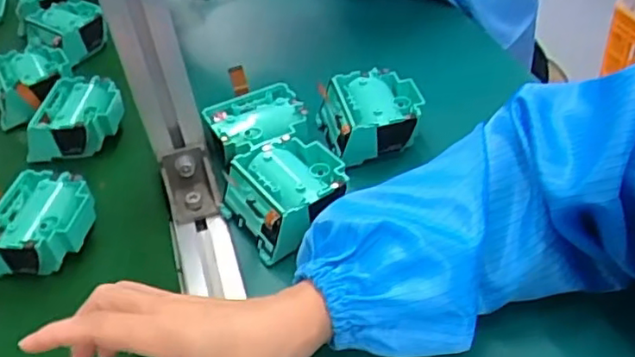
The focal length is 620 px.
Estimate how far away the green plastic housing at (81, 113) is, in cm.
54.8
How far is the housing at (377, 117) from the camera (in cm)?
50.0
